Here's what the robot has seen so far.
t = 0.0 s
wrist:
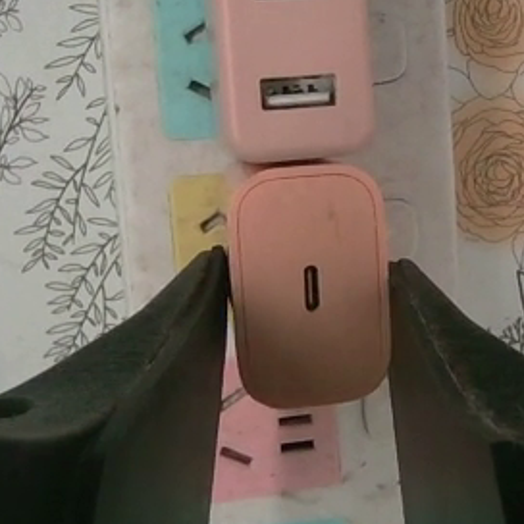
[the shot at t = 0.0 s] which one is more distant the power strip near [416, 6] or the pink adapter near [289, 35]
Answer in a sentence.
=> Depth comparison of the power strip near [416, 6] and the pink adapter near [289, 35]: the farther is the power strip.
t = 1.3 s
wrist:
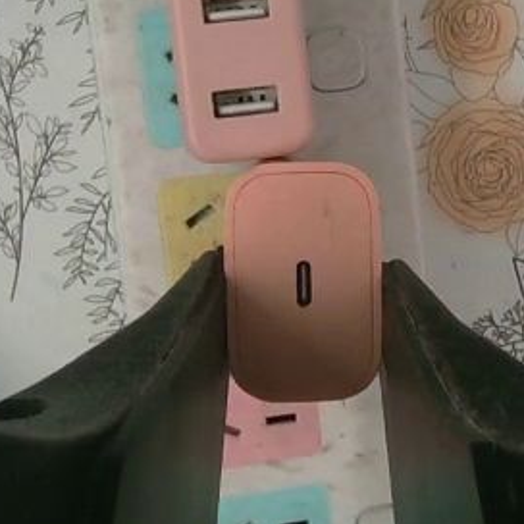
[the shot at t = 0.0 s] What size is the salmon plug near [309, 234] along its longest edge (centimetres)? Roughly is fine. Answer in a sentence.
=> Taking its longest dimension, the salmon plug near [309, 234] measures about 4 cm.
